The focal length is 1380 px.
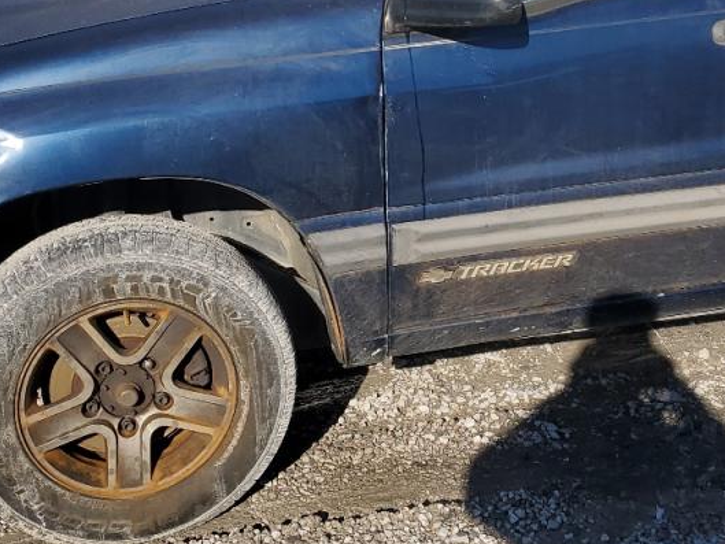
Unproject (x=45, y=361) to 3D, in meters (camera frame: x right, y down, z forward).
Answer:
(-0.77, 0.22, 3.54)

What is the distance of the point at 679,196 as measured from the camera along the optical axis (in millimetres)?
3648

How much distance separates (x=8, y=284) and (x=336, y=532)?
3.44 ft

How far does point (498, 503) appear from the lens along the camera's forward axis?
3.76 meters

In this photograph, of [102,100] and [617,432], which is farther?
[617,432]

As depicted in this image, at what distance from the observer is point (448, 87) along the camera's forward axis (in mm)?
3428

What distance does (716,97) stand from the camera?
141 inches

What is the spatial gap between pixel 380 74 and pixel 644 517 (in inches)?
52.9

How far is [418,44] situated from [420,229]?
0.48 metres

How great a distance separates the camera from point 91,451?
12.1ft

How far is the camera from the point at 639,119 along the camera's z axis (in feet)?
11.6

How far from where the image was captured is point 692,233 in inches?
146

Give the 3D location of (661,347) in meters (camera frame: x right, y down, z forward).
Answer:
(1.01, 0.26, 4.61)

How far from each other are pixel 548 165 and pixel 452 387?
1144mm

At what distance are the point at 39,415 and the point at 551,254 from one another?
4.44 feet

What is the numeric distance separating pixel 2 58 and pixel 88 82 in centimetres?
22

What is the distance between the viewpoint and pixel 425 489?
12.7 ft

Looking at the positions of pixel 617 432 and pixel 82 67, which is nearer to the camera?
pixel 82 67

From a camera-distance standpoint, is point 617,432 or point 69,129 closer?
point 69,129

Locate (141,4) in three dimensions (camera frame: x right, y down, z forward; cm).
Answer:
(-56, -68, 356)

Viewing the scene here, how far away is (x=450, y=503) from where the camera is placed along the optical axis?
149 inches
